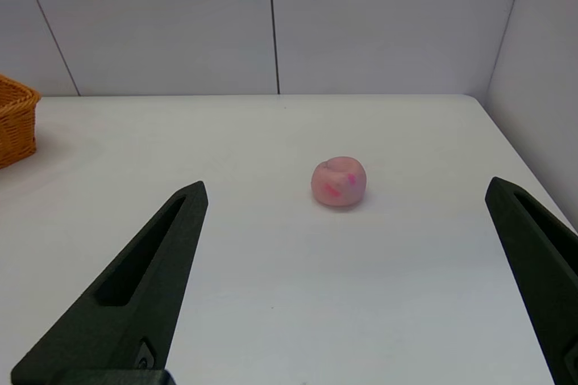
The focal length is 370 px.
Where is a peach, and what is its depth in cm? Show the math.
Position in the image: (338, 180)
Edges: (311, 182), (366, 182)
Size in the image = 366 - 311 = 55 px
Actual size: about 6.1 cm
Distance from the camera = focal length * actual size / size in the image = 370 * 6.1 / 55 = 41.0 cm
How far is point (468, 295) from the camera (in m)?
0.33
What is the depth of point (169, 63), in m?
0.65
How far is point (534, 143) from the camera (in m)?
0.51
